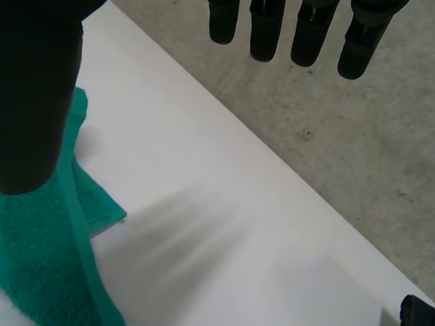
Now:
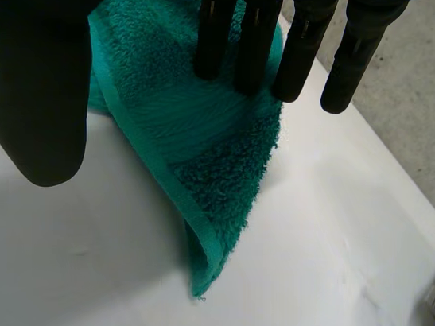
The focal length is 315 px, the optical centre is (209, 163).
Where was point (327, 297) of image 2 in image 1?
out of view
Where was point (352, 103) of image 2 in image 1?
[293, 170]
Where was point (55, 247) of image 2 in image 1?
out of view
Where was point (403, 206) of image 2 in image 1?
[347, 266]
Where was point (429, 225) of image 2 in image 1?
[371, 273]
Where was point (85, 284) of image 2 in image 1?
out of view
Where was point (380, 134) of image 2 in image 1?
[321, 193]
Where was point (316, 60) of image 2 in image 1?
[257, 138]
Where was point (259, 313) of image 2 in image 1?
out of view
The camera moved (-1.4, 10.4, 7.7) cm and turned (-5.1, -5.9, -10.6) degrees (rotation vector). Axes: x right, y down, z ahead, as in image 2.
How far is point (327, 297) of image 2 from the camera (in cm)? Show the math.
Match in image 1: out of view, so can't triangulate
Estimated depth ≈ 19.1 cm
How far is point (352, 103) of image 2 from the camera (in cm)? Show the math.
Match in image 1: (293, 170)
Lens distortion: small
With the camera's turn undone = (293, 170) rotated by (5.1, 5.9, 10.6) degrees = (328, 161)
Shift in y = 161 - 103 = 58 px
Pixels from centre = 161 - 163 = -2 px
Depth = (focal length * move down - pixels from centre * move ahead) / shift = (315 * 10.4 - (-2) * 7.7) / 58 = (3276 - (-15.4)) / 58 = 3291.4 / 58 = 56.7 cm
